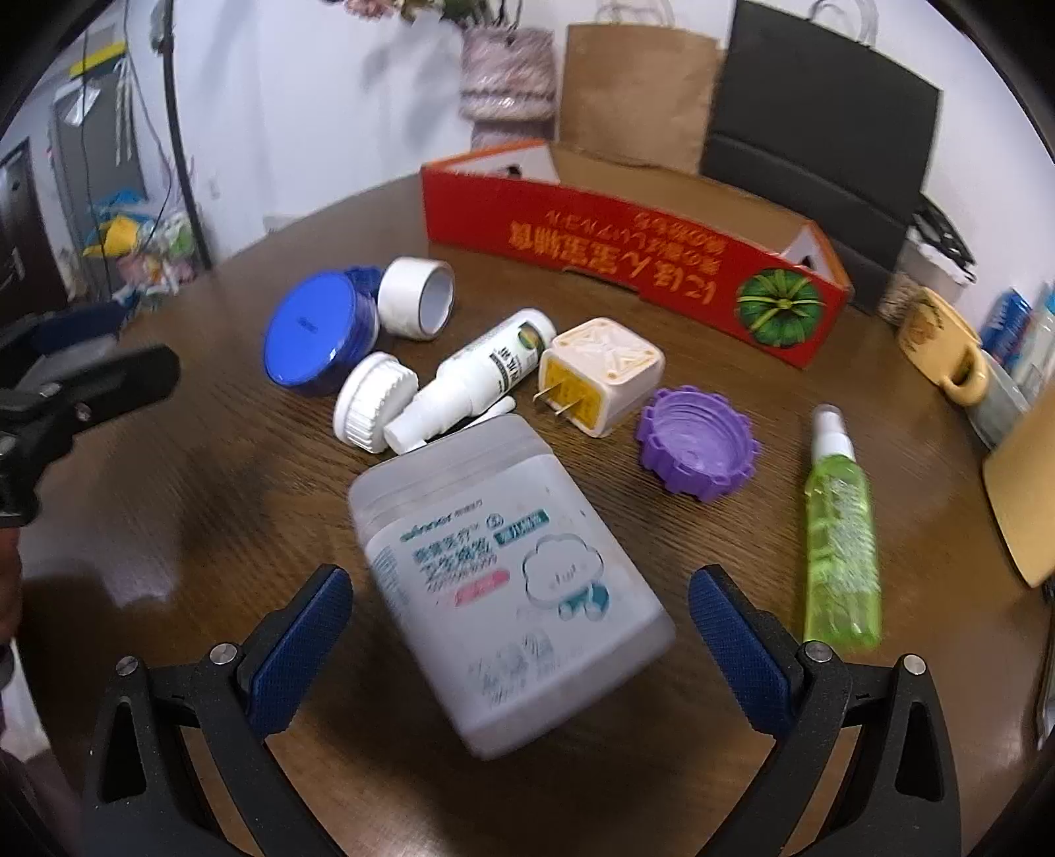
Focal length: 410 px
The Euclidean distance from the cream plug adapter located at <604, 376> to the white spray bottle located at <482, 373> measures 5 cm.
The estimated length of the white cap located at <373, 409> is 4 cm.
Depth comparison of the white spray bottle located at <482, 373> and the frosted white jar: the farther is the white spray bottle.
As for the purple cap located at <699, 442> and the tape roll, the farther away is the tape roll.
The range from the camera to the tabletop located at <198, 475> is 15 cm.
